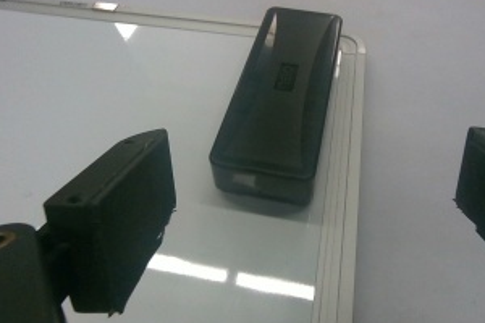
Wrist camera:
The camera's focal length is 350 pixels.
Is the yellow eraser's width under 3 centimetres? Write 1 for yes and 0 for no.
yellow eraser not found
